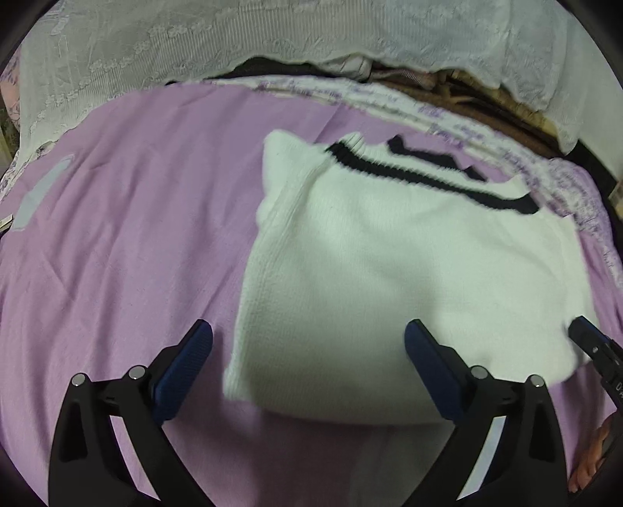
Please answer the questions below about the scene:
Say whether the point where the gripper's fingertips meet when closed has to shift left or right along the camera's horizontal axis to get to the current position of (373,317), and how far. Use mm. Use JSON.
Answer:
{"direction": "right", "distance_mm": 34}

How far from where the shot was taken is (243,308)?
0.111 m

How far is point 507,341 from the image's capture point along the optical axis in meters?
0.105

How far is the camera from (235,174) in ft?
0.623

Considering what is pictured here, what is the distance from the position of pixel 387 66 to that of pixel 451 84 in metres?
0.163

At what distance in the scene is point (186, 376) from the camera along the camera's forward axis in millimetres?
77

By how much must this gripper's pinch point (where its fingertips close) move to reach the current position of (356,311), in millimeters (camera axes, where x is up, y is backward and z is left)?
(6, 10, -25)

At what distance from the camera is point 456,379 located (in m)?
0.062

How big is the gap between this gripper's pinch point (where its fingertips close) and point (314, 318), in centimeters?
1.6

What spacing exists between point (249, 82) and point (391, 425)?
1.631ft

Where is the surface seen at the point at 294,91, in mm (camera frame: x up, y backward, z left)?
(263, -317, 22)

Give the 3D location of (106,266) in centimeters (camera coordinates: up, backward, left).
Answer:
(-0.7, -12.5, 14.4)

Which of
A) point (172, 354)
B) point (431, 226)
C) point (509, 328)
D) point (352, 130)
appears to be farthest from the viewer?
point (352, 130)

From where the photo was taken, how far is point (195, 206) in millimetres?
164

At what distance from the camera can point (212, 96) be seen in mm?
301

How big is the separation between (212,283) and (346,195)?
0.359 feet

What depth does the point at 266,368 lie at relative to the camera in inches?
3.97

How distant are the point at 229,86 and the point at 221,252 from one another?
1.193ft

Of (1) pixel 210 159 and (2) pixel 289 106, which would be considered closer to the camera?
(1) pixel 210 159

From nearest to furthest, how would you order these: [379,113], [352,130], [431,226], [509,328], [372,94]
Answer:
[509,328] → [431,226] → [352,130] → [379,113] → [372,94]

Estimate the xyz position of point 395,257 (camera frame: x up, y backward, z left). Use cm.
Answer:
(-0.1, -14.1, -5.4)

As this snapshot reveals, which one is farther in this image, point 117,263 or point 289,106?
point 289,106

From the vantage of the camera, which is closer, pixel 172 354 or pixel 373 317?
pixel 172 354

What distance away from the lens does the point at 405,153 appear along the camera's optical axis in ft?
0.762

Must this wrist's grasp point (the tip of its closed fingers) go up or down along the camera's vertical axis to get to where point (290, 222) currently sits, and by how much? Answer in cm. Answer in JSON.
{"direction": "up", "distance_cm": 5.5}

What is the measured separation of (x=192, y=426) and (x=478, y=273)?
0.190 metres

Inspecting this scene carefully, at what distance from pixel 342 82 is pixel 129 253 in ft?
1.416
